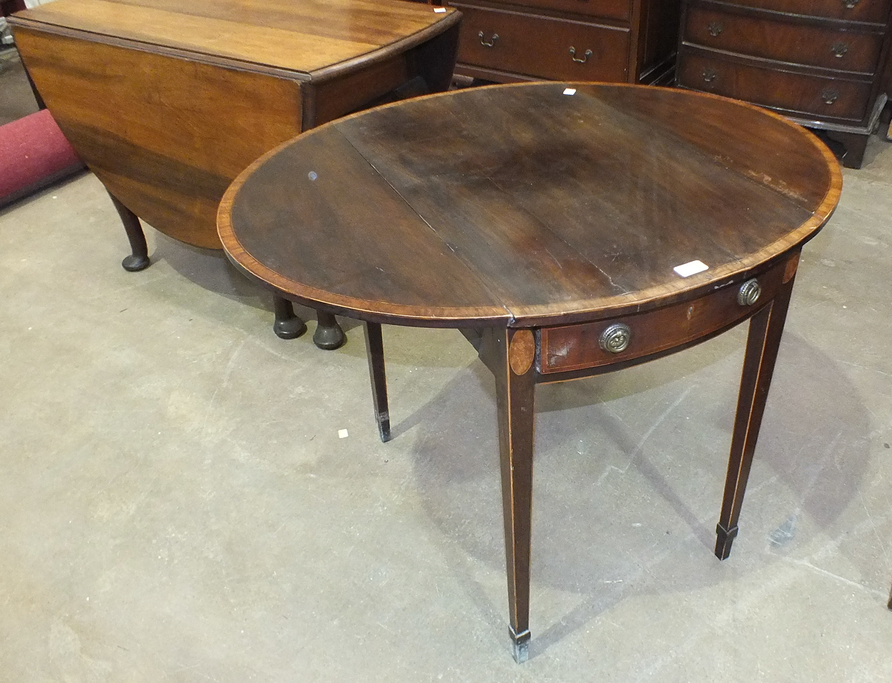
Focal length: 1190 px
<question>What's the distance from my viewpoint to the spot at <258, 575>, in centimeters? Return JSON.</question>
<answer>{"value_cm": 258}</answer>
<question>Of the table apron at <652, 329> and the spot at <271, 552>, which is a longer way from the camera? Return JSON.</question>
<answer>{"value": "spot at <271, 552>"}</answer>
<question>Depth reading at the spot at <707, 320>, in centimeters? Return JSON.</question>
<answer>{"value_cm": 200}</answer>
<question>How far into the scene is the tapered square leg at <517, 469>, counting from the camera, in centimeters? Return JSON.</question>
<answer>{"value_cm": 208}</answer>
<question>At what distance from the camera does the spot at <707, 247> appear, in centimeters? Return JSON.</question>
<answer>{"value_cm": 198}</answer>
